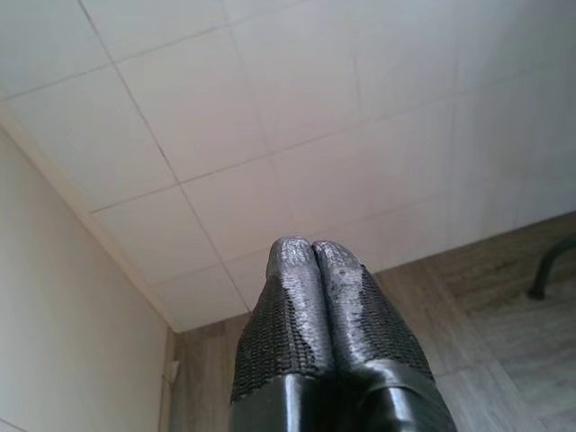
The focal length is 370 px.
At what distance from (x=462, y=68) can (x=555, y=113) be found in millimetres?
285

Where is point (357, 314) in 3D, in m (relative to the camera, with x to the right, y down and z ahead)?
(0.011, 0.017, 0.061)

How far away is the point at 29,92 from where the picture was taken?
1.877 feet

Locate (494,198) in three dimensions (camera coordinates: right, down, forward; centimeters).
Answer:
(51.2, -4.4, 92.1)

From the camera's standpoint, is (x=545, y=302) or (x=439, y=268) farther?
(x=439, y=268)

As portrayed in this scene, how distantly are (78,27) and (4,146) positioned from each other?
0.775 feet

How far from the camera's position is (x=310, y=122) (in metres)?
0.70

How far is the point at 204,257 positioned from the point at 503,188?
749 mm

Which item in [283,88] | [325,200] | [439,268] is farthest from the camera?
[439,268]

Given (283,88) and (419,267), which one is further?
(419,267)

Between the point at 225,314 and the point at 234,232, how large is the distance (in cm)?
28.6

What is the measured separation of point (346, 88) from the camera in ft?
2.20

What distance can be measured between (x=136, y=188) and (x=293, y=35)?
40.9 cm

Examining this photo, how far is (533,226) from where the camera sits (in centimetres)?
99.7

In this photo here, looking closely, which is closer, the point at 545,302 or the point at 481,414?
the point at 481,414

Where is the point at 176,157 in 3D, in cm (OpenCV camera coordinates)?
(-21.6, -11.1, 69.0)

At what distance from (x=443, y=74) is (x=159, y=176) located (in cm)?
58.0

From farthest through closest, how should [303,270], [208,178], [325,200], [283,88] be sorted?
[325,200], [208,178], [283,88], [303,270]

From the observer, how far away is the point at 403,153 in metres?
0.79

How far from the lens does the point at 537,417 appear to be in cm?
68.7

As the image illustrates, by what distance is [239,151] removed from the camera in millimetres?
708

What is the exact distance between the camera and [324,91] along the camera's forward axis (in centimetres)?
66.4

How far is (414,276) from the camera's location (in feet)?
3.17
